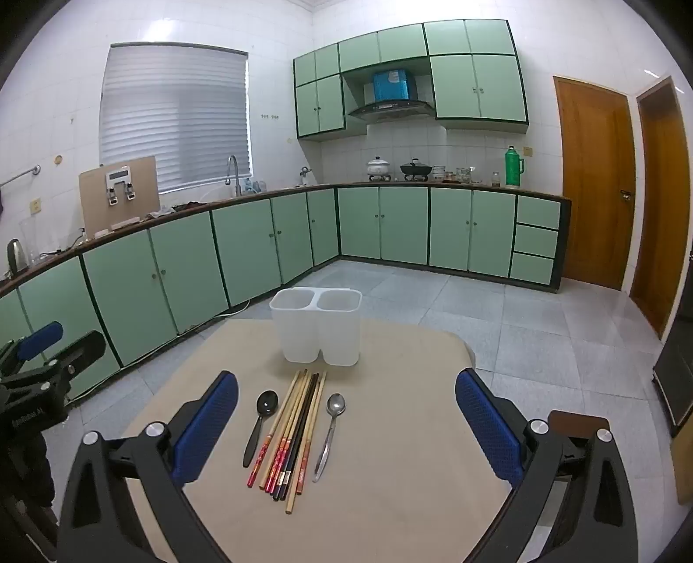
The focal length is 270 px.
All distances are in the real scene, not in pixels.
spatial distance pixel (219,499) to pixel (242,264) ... 1.72 m.
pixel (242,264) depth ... 1.79 m.
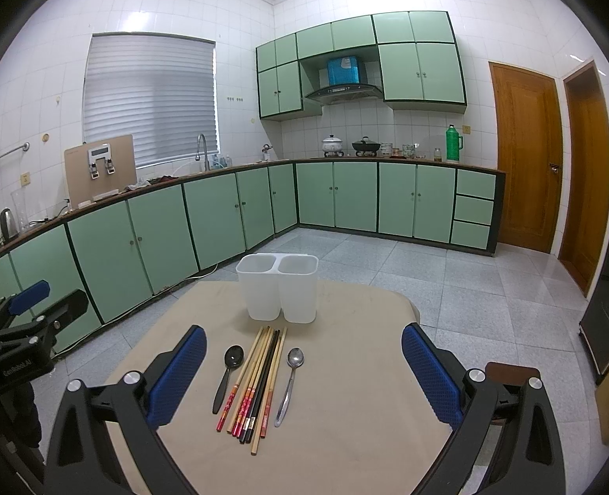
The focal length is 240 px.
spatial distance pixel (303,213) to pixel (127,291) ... 2.00 m.
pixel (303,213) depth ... 2.76 m.
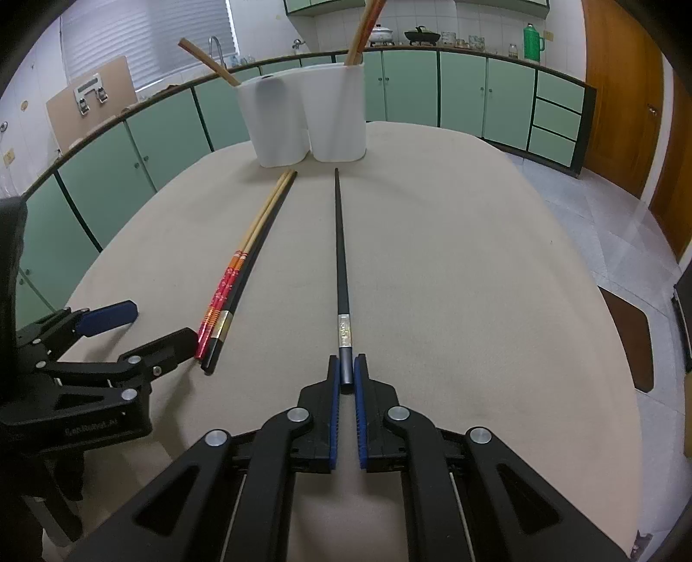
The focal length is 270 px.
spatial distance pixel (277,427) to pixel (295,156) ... 0.32 m.
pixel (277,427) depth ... 0.07 m.
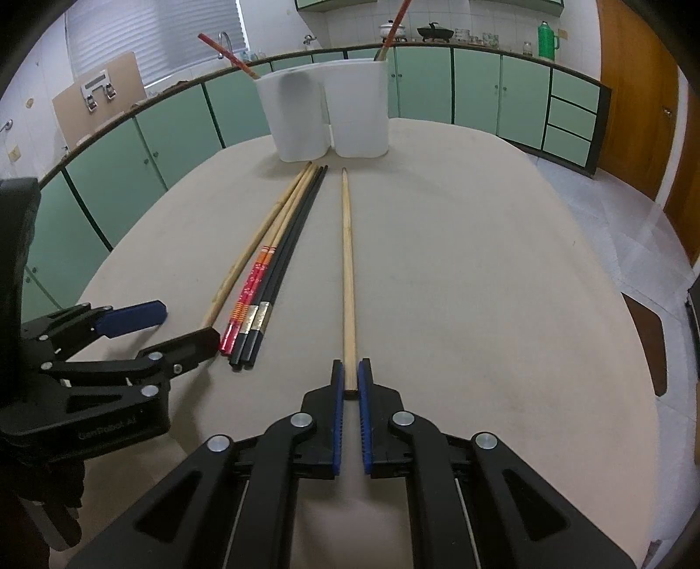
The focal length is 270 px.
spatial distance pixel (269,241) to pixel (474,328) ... 0.16 m.
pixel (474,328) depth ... 0.13 m.
